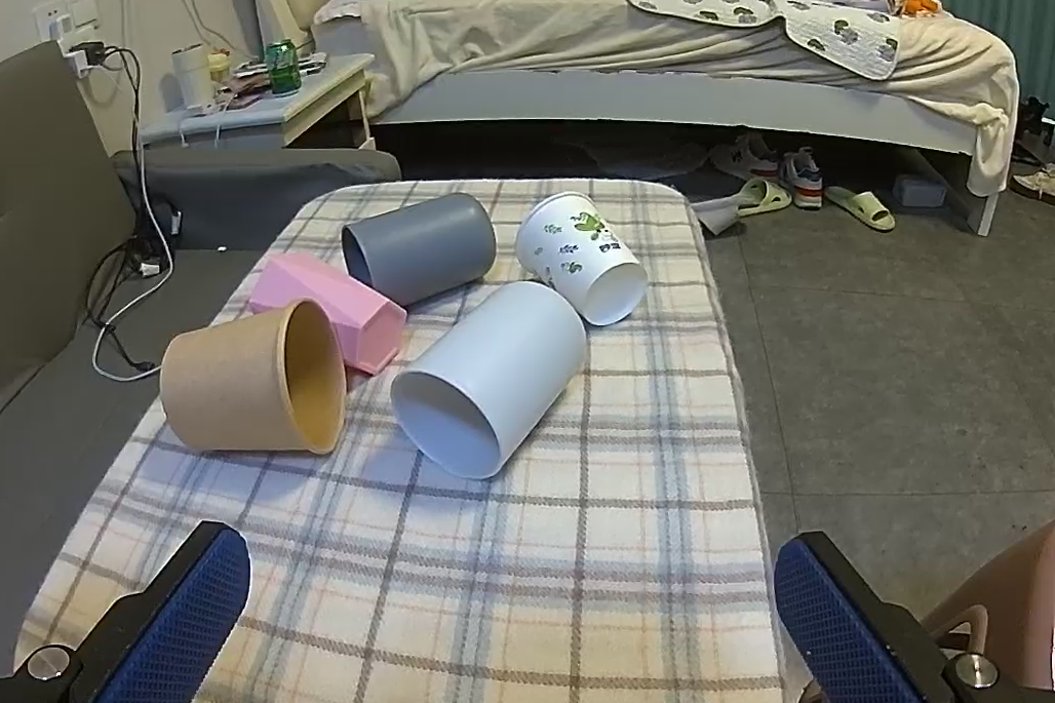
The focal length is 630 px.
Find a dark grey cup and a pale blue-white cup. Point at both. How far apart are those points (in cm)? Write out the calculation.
Dark grey cup: at (419, 249), depth ≈ 44.0 cm
Pale blue-white cup: at (491, 378), depth ≈ 30.7 cm
Difference across the image ≈ 10.1 cm
Depth difference = 44.0 - 30.7 = 13.3 cm
Straight-line distance = √(difference across the image² + depth difference²) = √(10.1² + 13.3²) = 16.7 cm
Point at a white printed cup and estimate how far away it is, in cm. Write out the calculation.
Position in the image: (583, 257)
Edges: (535, 207), (624, 317)
Span in pixels = √((624 - 535)² + (317 - 207)²) = 141 px
Physical span ≈ 10.0 cm
Distance = focal length × physical span / span in pixels = 630 × 10.0 / 141 = 44.7 cm
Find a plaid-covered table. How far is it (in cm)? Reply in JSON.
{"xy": [475, 645], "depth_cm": 25.9}
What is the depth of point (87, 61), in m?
0.869
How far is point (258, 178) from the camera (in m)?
0.941
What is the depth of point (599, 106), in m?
1.522
